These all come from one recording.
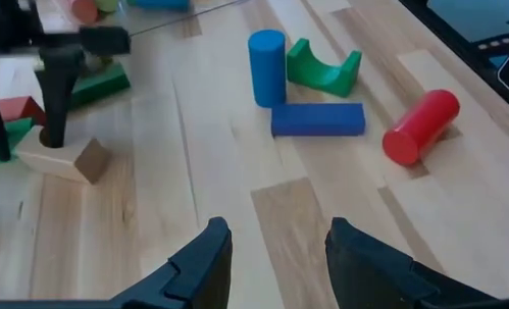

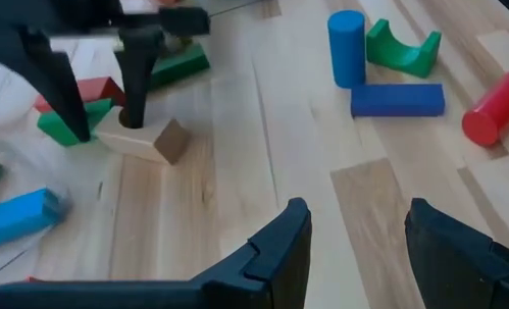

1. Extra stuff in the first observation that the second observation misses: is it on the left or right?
right
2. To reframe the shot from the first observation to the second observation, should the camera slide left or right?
left
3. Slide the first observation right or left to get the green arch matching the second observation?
right
